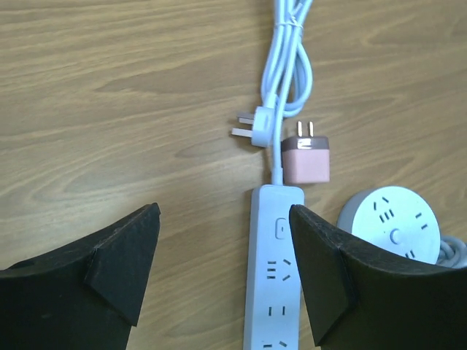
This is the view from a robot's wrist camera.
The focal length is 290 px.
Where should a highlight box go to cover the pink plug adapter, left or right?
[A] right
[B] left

[A] right

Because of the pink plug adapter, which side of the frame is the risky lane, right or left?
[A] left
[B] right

[B] right

